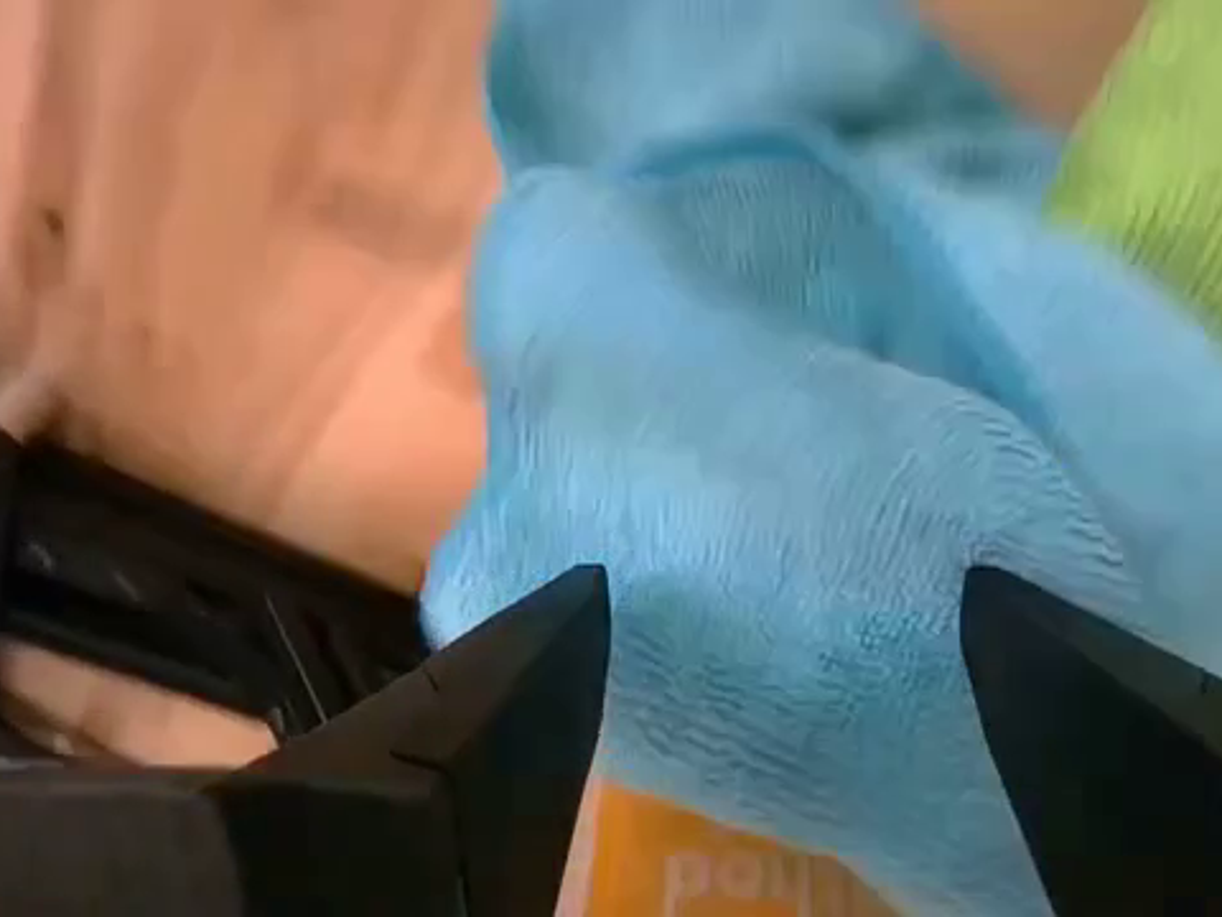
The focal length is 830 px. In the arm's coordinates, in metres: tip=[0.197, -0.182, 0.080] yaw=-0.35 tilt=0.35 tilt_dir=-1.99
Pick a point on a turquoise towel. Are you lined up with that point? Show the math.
Turquoise towel: at (767, 510)
Where the gripper would land: (795, 588)
Gap right in the picture ≈ -0.004 m
Gap up in the picture ≈ 0.007 m
Picture right, in the arm's axes = (cos(yaw), sin(yaw)) = (cos(-0.35), sin(-0.35)) = (0.939, -0.343)
Picture up, in the arm's axes = (-sin(yaw), cos(yaw)) = (0.343, 0.939)
Move = gap right × picture right + gap up × picture up = -0.004 × (0.939, -0.343) + 0.007 × (0.343, 0.939) = (-0.001, 0.008) m
Target = tip + move = (0.197, -0.182) + (-0.001, 0.008) = (0.196, -0.174) m
Length of the move = √((-0.001)² + 0.008²) = 0.008 m
Lined up (within 0.02 m)? 0.008 < 0.02, so yes
